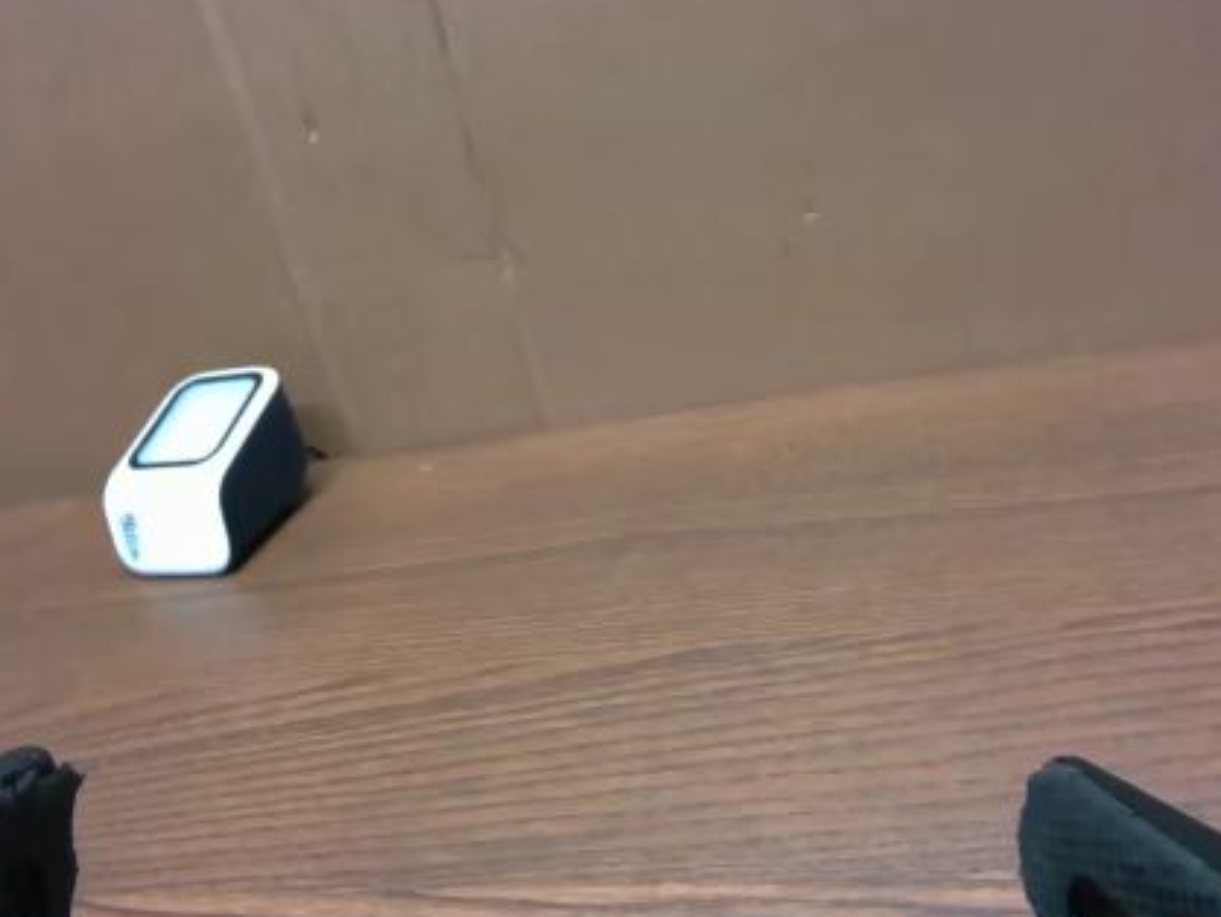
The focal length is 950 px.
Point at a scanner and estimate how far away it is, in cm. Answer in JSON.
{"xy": [205, 474], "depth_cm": 55.5}
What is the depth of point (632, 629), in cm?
42.8
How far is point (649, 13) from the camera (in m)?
0.529
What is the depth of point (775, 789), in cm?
32.7
